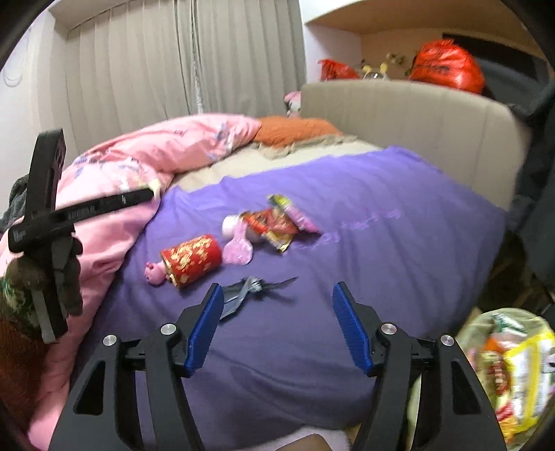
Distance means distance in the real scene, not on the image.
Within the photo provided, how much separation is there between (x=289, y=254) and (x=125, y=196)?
24.8 cm

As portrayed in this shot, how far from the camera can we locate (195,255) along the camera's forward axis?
0.937 ft

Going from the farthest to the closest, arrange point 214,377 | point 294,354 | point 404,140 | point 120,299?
1. point 404,140
2. point 120,299
3. point 294,354
4. point 214,377

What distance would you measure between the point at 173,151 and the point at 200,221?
369 mm

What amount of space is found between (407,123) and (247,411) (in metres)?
0.990

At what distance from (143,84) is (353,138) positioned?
1908 mm

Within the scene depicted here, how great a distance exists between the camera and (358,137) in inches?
38.33

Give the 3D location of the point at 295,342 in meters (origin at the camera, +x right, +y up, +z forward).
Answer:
(0.020, -0.123, 0.219)

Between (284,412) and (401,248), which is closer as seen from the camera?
(284,412)

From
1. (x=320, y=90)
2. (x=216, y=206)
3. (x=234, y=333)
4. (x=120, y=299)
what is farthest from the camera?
(x=320, y=90)

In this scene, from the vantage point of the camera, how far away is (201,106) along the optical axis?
169.6 centimetres

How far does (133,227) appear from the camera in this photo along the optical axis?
38.6 centimetres

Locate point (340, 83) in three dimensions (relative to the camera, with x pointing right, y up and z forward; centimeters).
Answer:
(35.6, 84.7, 95.7)

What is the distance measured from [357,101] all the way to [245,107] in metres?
1.388

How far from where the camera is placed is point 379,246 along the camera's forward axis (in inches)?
12.83

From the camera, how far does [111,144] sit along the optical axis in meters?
0.475

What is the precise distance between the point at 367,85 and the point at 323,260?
963mm

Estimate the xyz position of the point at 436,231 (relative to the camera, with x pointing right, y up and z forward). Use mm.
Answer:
(311, 3, 335)

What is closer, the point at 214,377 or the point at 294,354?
the point at 214,377

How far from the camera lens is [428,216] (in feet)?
1.238

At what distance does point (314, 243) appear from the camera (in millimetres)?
354

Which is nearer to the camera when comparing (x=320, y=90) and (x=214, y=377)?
(x=214, y=377)

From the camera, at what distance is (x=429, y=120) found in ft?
1.882
